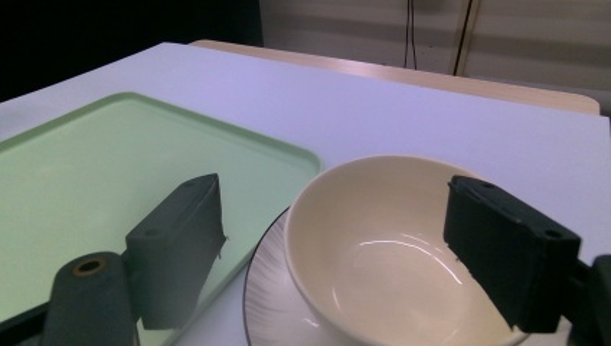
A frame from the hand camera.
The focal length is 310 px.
1. Estimate how far from the lens the cream bowl located at [389, 245] is. Use mm. Answer in JSON.
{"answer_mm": 209}
2. depth of point [415, 300]
Use mm. Answer in JSON.
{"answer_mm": 186}
3. how about point [408, 41], is it farther than 2900 millimeters from the camera
Answer in JSON.
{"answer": false}
4. Farther one, the white plate located at [270, 303] or the green tray located at [88, 165]? Answer in JSON.
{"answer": "green tray"}
5. Can you estimate how far point [528, 16] is from the green tray located at [88, 165]? Use mm. Answer in JSON.
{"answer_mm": 1495}
6. Need depth of point [226, 176] from the camera. Use mm. Answer in JSON.
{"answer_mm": 306}
